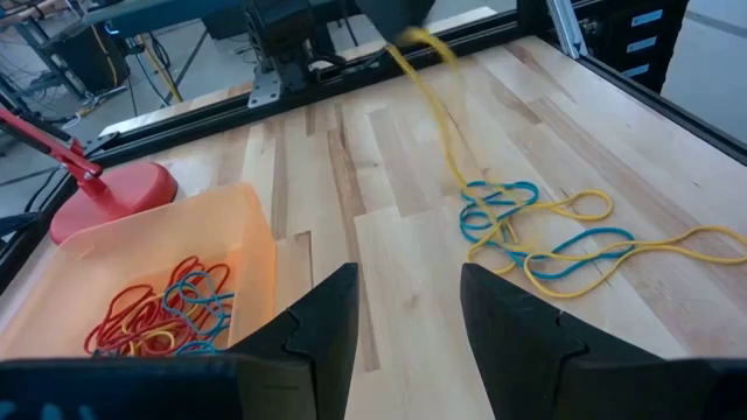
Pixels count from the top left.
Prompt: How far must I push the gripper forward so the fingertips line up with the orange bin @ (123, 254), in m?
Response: ~0.230 m

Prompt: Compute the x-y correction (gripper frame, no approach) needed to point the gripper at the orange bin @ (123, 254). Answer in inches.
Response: 10.1 in left; 4.2 in down

